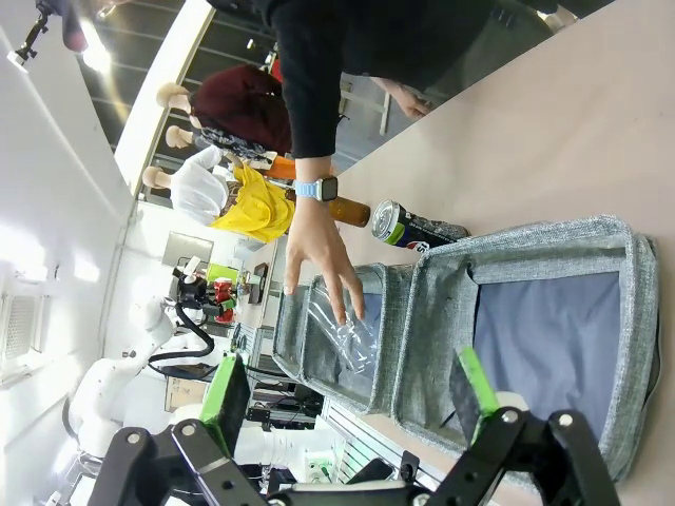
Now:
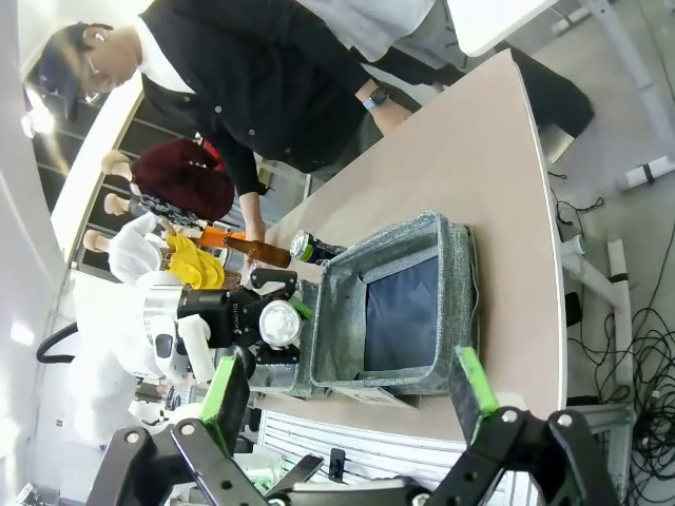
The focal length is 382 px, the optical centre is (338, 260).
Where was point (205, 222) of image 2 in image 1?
[274, 154]
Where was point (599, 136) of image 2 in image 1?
out of view
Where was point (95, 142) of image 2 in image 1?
[158, 74]
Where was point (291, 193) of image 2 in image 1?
[367, 121]
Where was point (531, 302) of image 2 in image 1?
out of view
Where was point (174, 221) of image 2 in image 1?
[240, 154]
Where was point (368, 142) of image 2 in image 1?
[475, 73]
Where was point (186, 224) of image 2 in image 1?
[252, 156]
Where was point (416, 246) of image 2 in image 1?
[565, 252]
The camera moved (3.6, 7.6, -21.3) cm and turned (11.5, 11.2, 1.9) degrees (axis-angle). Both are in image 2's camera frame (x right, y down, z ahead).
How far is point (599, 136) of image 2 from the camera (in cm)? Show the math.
Match in image 1: out of view, so can't triangulate
Depth ~ 108.8 cm
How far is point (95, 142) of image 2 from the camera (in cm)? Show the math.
Match in image 1: (158, 74)
Lens distortion: too large to triangulate
Depth ~ 460.8 cm
